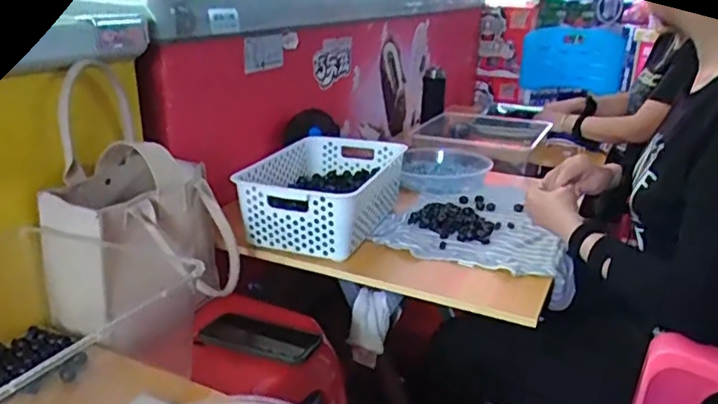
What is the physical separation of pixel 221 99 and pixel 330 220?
1.384 ft

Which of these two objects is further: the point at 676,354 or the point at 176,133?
the point at 176,133

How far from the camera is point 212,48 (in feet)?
3.489

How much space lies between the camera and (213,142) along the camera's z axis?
3.835 ft

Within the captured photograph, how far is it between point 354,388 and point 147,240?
455 millimetres

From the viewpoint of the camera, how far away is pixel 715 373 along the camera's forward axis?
69.6 cm

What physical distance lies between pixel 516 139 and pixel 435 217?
1.484 ft

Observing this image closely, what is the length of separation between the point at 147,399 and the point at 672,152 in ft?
2.162

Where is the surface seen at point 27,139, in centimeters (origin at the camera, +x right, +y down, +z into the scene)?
(-44.3, -8.4, 78.2)

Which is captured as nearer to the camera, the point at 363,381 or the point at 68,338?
the point at 68,338

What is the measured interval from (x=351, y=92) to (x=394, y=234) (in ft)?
1.952

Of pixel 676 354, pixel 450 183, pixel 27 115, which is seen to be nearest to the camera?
pixel 676 354

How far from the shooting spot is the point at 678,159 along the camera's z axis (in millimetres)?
677

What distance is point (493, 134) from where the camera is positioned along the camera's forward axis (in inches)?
52.47

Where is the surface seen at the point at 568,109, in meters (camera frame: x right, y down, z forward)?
(0.433, -0.191, 1.210)

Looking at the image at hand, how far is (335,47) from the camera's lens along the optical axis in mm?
1335

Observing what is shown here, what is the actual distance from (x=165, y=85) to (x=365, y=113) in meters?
0.596

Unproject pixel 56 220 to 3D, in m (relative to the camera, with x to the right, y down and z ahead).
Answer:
(-0.389, 0.024, 0.754)

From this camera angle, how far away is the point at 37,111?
0.783 meters

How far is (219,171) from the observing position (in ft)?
3.960

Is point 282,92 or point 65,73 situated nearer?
point 65,73

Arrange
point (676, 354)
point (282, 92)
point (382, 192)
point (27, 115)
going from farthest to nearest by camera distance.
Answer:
1. point (282, 92)
2. point (382, 192)
3. point (27, 115)
4. point (676, 354)

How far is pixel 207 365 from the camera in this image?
0.814 m
